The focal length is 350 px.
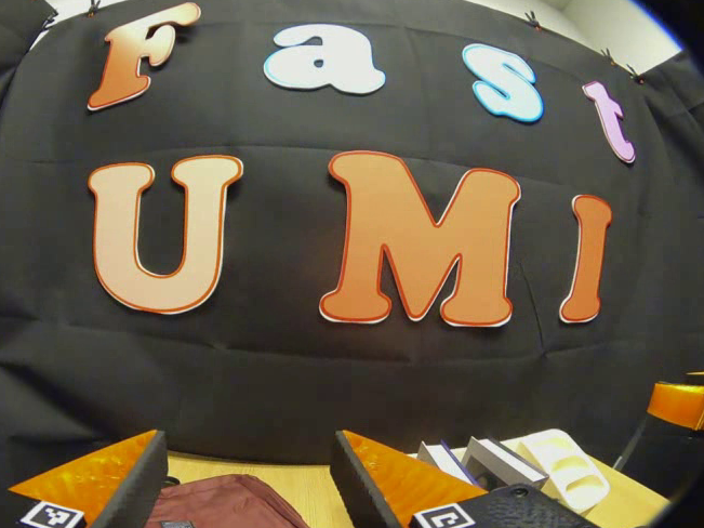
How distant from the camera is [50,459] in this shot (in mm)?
425

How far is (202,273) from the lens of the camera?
52.3 centimetres

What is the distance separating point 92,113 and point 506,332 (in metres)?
0.978

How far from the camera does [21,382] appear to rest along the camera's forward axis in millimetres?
428

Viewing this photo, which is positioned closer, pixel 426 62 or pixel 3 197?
pixel 3 197

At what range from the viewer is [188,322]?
0.521 m

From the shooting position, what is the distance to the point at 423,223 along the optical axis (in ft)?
1.929

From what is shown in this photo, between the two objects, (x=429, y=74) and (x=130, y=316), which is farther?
(x=429, y=74)

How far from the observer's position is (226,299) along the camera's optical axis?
53.2 centimetres

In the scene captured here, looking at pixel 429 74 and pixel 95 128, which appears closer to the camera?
pixel 95 128

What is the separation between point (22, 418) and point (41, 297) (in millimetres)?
331

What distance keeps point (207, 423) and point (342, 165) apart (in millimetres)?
585

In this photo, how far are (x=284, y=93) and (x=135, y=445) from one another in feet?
2.150

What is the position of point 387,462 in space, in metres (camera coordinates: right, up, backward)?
(0.019, -0.079, -0.106)

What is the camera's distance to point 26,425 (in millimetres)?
408

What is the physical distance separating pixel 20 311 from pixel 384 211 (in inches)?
28.56

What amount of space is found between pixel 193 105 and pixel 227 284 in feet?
1.272

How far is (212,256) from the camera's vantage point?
52.7cm

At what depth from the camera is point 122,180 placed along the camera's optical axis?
1.622 feet

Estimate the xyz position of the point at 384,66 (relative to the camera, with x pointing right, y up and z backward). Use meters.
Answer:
(0.103, 0.460, -0.619)

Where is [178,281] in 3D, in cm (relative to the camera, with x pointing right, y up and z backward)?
(-28.1, -3.3, -51.4)
